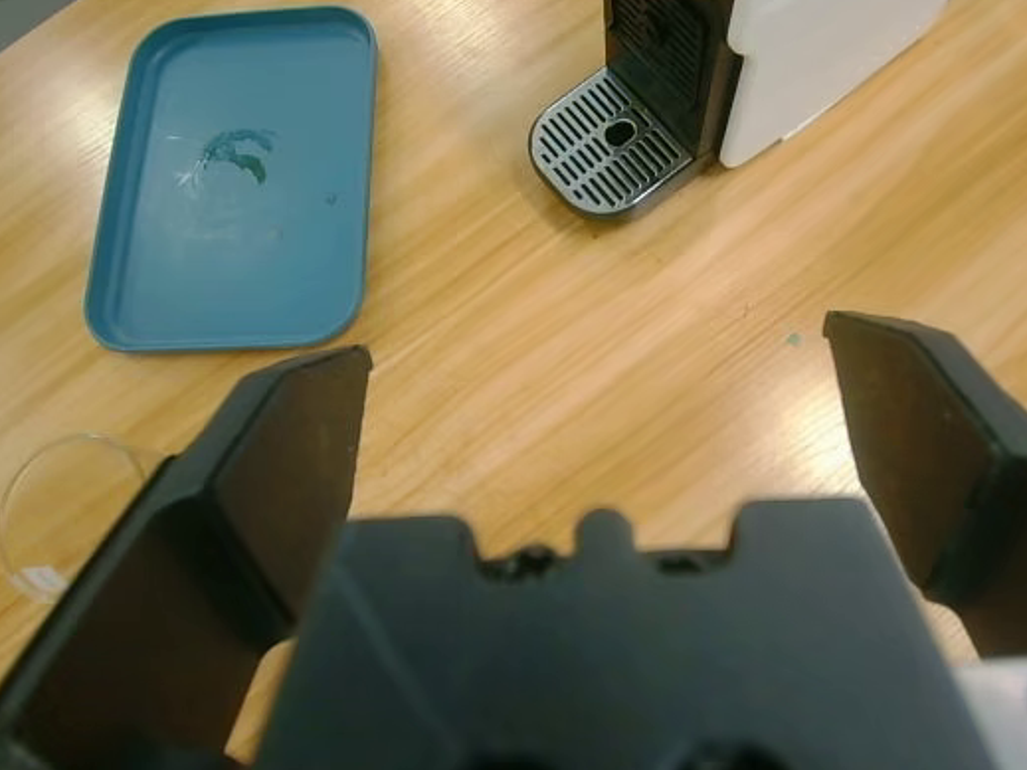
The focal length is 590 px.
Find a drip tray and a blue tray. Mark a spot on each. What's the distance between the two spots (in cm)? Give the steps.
Drip tray: pixel (604, 151), depth: about 34.7 cm
Blue tray: pixel (234, 210), depth: about 37.3 cm
Difference in the image plane: about 23.7 cm
Depth difference = 37.3 - 34.7 = 2.6 cm
Total distance = sqrt(difference in the image plane^2 + depth difference^2) = sqrt(23.7^2 + 2.6^2) = 23.8 cm
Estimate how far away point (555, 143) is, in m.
0.350
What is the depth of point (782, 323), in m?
0.346
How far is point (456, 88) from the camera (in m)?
0.389
